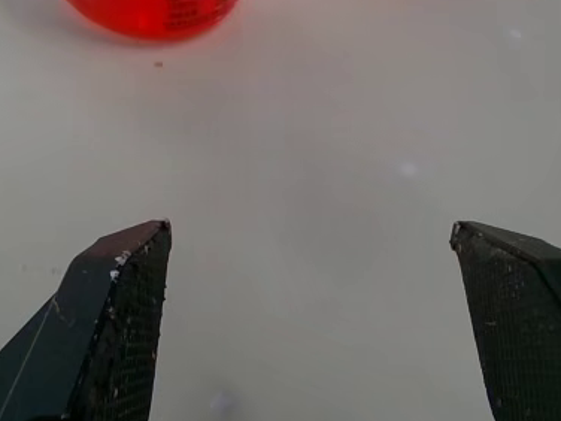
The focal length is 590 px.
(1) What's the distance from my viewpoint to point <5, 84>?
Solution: It's roughly 179 millimetres from the lens.
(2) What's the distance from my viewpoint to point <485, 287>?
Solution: It's roughly 94 millimetres from the lens.
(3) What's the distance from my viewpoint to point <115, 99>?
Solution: It's roughly 185 millimetres from the lens.
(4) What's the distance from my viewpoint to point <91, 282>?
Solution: It's roughly 73 millimetres from the lens.
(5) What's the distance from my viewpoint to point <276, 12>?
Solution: It's roughly 225 millimetres from the lens.
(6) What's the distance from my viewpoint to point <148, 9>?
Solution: It's roughly 189 millimetres from the lens.
